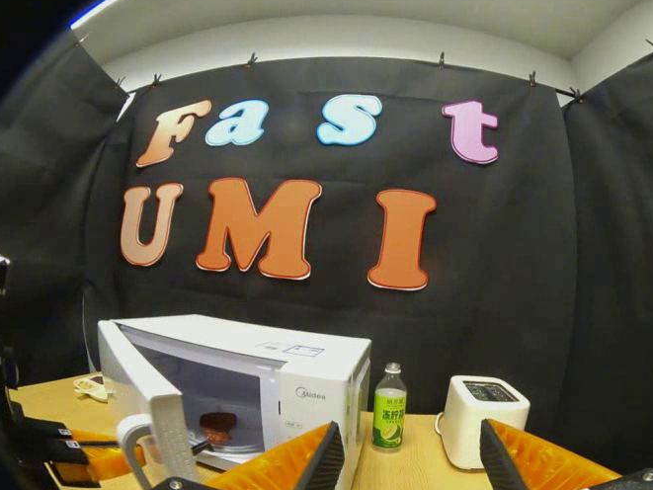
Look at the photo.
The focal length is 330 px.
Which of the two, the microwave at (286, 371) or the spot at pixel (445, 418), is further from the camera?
the spot at pixel (445, 418)
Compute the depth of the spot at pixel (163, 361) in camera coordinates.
It's about 54.9 cm away.
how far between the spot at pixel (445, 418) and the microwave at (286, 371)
About 40.9 cm apart.
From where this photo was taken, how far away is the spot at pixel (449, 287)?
76.4 cm or so.
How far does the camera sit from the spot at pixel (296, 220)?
Maybe 87.3 cm.
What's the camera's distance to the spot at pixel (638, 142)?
It's roughly 52.7 cm from the lens.
